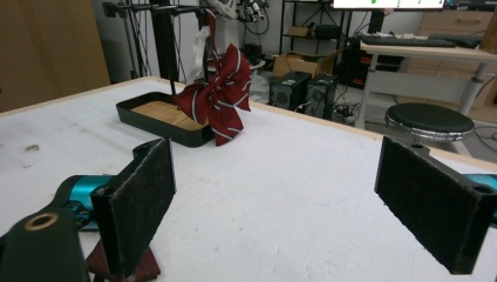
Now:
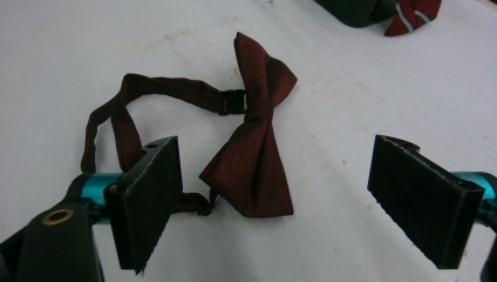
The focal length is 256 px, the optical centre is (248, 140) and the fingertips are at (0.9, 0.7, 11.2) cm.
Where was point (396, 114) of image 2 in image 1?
[228, 189]
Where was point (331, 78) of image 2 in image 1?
[182, 182]
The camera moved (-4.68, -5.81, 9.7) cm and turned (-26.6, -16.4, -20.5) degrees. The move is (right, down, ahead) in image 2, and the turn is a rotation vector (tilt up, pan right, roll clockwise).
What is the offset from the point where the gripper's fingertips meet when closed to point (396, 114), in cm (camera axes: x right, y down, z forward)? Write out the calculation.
Same point in image 1: (228, 189)
Lens distortion: small
Corrected for the turn = (228, 189) rotated by (26.6, 16.4, 20.5) degrees = (308, 73)
Disparity in x = 308 - 396 = -88 px
Pixels from centre = 308 - 248 = 60 px
Depth = (focal length × move right - pixels from centre × move ahead) / disparity = (256 × (-4.68) - 60 × 9.7) / (-88) = (-1198.08 - 582) / (-88) = -1780.08 / (-88) = 20.2 cm
Right of the camera = (x - centre x) × depth / focal length = (396 - 248) × 20.2 / 256 = 11.7 cm
Down from the camera = (y - centre y) × depth / focal length = (114 - 140) × 20.2 / 256 = -2.1 cm
From the fingertips = (right, down, depth) - fingertips = (11.7, -2.1, 20.2) - (0.9, 0.7, 11.2) = (10.8, -2.8, 9.0) cm
If I closed now, would that point be between the fingertips? no
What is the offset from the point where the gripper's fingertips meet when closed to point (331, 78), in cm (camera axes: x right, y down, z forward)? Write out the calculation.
Same point in image 1: (182, 182)
Lens distortion: small
Corrected for the turn = (182, 182) rotated by (26.6, 16.4, 20.5) degrees = (266, 49)
Disparity in x = 266 - 331 = -65 px
Pixels from centre = 266 - 248 = 18 px
Depth = (focal length × move right - pixels from centre × move ahead) / disparity = (256 × (-4.68) - 18 × 9.7) / (-65) = (-1198.08 - 174.6) / (-65) = -1372.68 / (-65) = 21.1 cm
Right of the camera = (x - centre x) × depth / focal length = (331 - 248) × 21.1 / 256 = 6.8 cm
Down from the camera = (y - centre y) × depth / focal length = (78 - 140) × 21.1 / 256 = -5.1 cm
From the fingertips = (right, down, depth) - fingertips = (6.8, -5.1, 21.1) - (0.9, 0.7, 11.2) = (5.9, -5.8, 9.9) cm
If I closed now, would that point be between the fingertips? no
